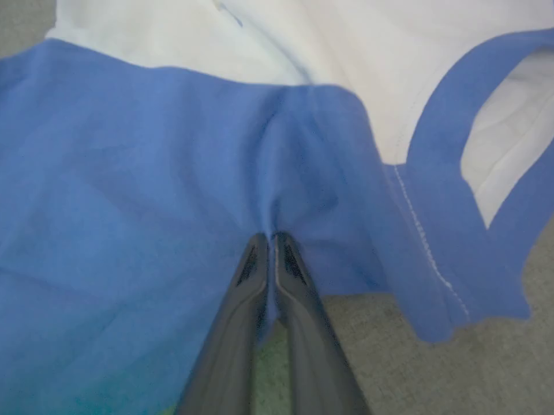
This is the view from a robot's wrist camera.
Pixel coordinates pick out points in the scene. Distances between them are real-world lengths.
Distance between the spot at 440,294 and the spot at 451,188 please
Answer: 1.5 inches
Need depth of the spot at 382,97 from the camera.
Answer: 4.6 inches
Seen from the camera, which is farther off, the spot at 42,121 or the spot at 440,294?
Answer: The spot at 42,121
What's the depth to the spot at 86,266?
Answer: 4.0 inches
Please estimate how far the spot at 86,266 lies from the spot at 382,97.
Answer: 5.2 inches
Does the gap between the lens and the spot at 354,83 exceed 8 inches?
Answer: No
In this picture, how far from the camera is the spot at 489,244?
Answer: 3.9 inches
The spot at 451,188 — depth?
Answer: 4.1 inches
